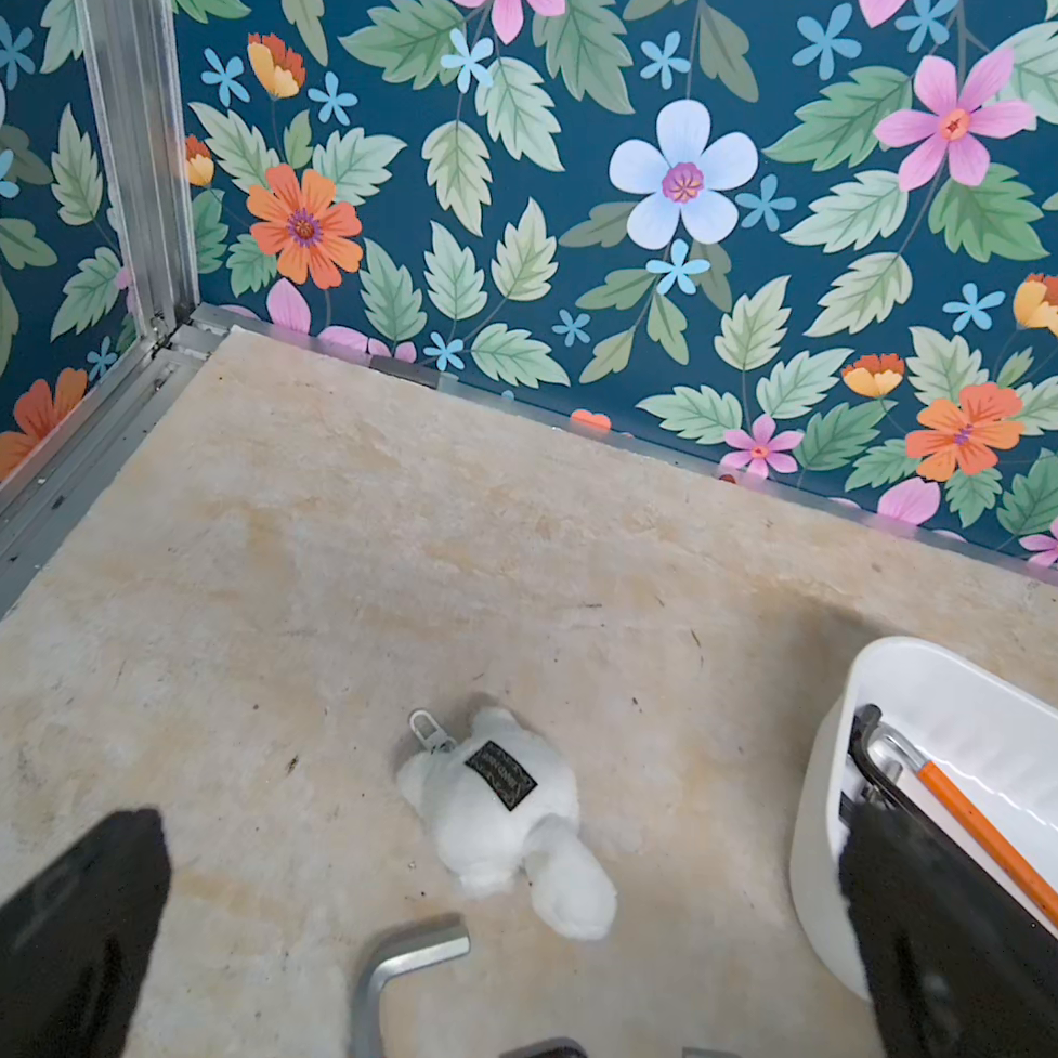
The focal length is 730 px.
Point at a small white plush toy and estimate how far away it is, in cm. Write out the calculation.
Pixel: (491, 793)
Opposite edges: (449, 868), (576, 793)
Size in the image = √((576 − 449)² + (868 − 793)²) = 147 px
True size ≈ 6.2 cm
Distance from the camera = focal length × true size / size in the image = 730 × 6.2 / 147 = 30.8 cm
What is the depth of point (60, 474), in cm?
45.8
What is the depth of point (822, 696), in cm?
43.7
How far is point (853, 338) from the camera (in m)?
0.49
